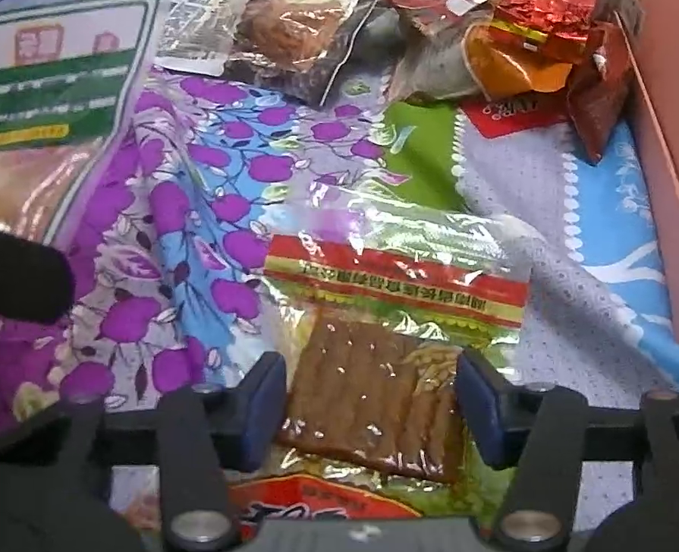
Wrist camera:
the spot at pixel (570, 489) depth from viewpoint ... 0.065 m
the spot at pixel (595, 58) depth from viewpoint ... 0.256 m
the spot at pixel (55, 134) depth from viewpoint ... 0.157 m
